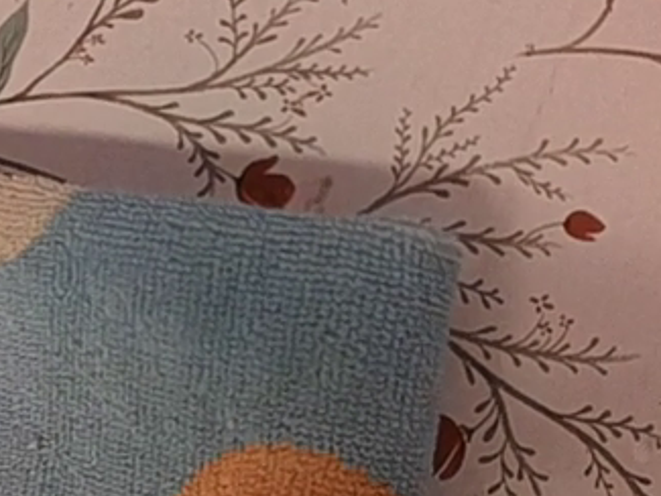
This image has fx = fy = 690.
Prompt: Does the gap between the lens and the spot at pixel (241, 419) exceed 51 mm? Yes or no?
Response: Yes

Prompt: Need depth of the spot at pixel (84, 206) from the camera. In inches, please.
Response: 4.3 in or so.

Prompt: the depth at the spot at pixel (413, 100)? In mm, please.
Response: 127 mm or so.

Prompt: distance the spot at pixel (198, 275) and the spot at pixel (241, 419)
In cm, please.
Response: About 2.3 cm apart.

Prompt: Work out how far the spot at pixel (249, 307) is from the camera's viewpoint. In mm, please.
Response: Roughly 104 mm.

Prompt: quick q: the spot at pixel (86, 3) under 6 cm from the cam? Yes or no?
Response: No

